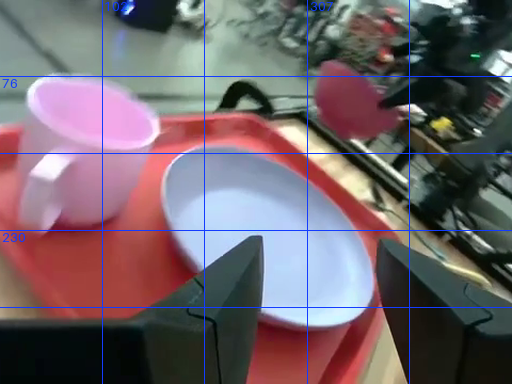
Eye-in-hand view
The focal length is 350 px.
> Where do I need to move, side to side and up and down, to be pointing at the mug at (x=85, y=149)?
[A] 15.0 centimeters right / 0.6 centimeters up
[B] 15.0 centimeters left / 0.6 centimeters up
[B]
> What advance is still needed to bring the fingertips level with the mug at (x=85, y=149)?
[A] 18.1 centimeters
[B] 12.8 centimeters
[B]
